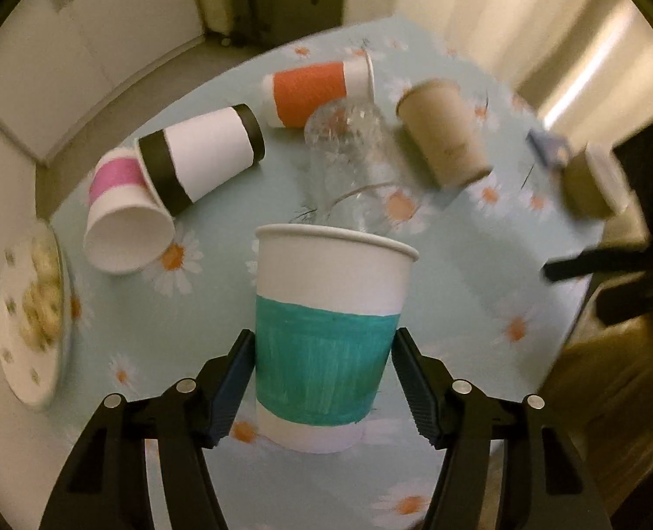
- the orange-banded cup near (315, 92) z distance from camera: 18 cm.
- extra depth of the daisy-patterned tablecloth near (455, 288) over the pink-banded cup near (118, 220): 6 cm.
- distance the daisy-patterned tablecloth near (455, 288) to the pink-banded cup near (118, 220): 26 cm.
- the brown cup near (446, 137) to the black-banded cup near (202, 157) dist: 19 cm.
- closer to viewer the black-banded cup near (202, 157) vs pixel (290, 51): The black-banded cup near (202, 157).
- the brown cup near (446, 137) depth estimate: 18 cm.
